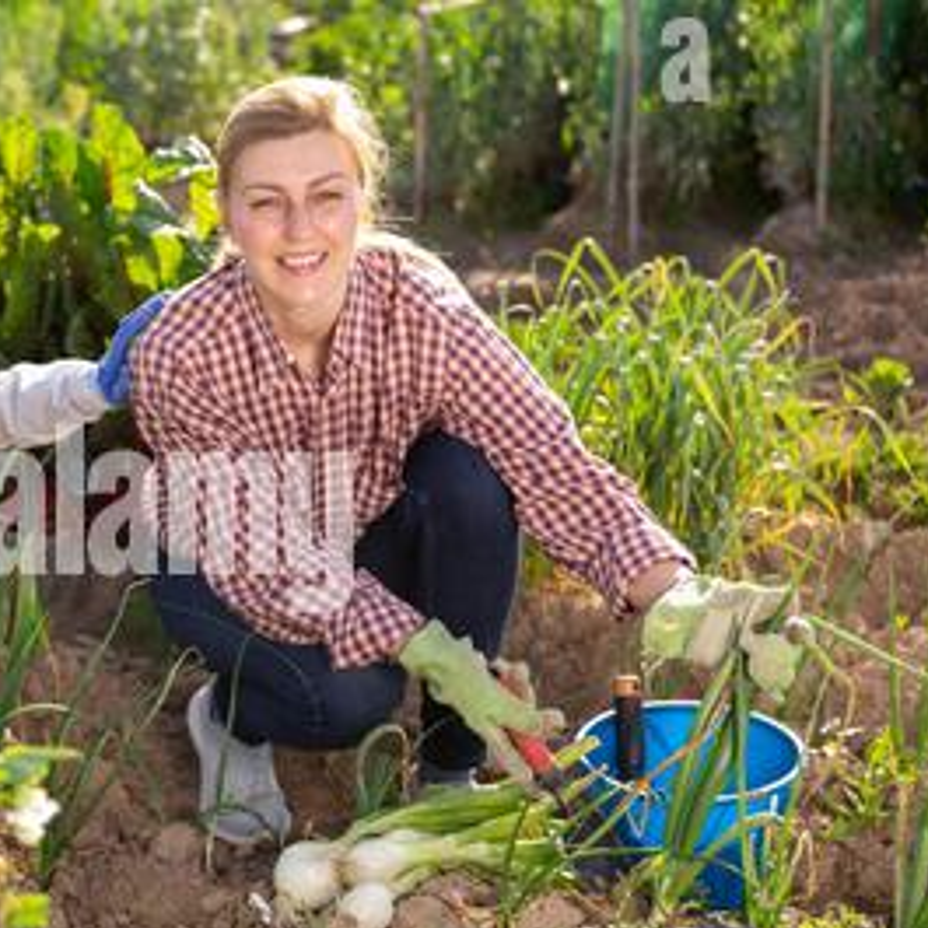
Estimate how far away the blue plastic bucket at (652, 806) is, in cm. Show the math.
Edges: (580, 762), (806, 762)
True span ≈ 27.3 cm
Apparent span = 806 - 580 = 226 px
Focal length ≈ 2270 px
Distance = focal length × true span / apparent span = 2270 × 27.3 / 226 = 274.2 cm
